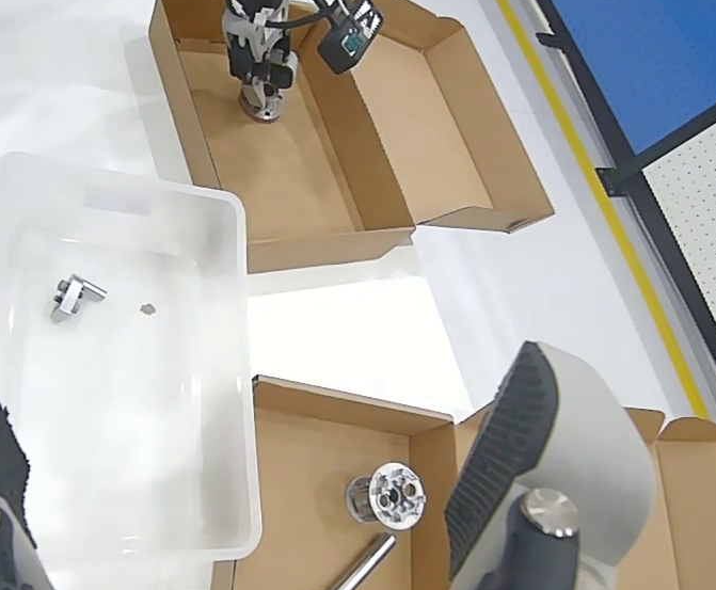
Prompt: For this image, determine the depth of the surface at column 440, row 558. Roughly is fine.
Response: 46 cm.

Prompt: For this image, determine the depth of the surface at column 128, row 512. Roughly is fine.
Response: 38 cm.

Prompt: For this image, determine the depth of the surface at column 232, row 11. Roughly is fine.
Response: 51 cm.

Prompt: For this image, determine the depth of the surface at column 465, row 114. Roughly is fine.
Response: 79 cm.

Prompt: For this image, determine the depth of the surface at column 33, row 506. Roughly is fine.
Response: 34 cm.

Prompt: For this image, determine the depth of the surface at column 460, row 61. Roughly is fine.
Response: 80 cm.

